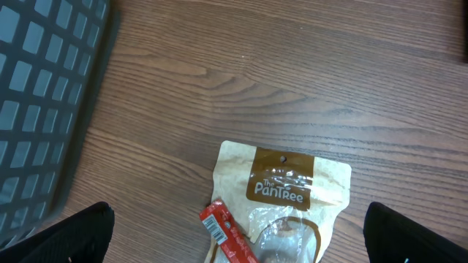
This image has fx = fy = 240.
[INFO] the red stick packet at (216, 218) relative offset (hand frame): left: 2.1 centimeters, down: 14.1 centimeters, forward: 13.4 centimeters
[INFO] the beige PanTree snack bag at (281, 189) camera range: 27.5 centimeters
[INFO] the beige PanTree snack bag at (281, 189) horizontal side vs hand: right
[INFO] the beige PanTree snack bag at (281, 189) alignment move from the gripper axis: right: 5.5 centimeters, down: 10.9 centimeters
